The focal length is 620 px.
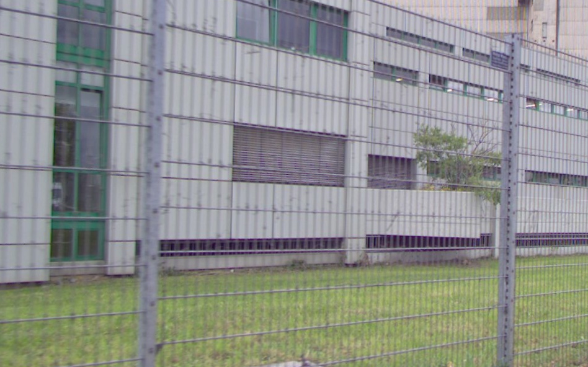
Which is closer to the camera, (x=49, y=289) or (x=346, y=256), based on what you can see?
(x=49, y=289)

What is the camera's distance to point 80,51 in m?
16.5

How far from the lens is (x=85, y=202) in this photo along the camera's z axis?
1886 cm

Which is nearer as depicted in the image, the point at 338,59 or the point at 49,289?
the point at 338,59

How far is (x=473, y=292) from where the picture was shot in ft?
25.6

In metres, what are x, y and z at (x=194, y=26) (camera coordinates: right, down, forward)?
(-0.44, -0.69, 2.95)

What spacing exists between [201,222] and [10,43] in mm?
6181

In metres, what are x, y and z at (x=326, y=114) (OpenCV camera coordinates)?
(1.09, -2.14, 19.94)

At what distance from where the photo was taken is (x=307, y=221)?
19531mm

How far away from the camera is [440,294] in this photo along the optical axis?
776cm

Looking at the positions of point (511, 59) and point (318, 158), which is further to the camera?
point (318, 158)

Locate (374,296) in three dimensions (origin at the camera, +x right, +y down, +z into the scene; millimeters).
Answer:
(1005, 1344, 7523)

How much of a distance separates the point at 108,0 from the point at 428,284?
7480 mm

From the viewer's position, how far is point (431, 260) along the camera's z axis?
22.4 metres

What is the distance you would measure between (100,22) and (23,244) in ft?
43.3

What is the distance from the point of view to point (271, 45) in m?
3.21

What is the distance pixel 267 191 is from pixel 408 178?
15.2 meters

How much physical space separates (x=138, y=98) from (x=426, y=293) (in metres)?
11.2

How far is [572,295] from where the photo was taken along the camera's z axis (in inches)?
301

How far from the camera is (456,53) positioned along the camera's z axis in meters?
3.88

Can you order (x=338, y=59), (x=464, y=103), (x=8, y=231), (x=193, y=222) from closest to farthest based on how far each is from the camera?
(x=338, y=59) < (x=8, y=231) < (x=193, y=222) < (x=464, y=103)

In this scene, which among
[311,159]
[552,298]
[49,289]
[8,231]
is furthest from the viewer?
[311,159]

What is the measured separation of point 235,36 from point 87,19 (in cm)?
65
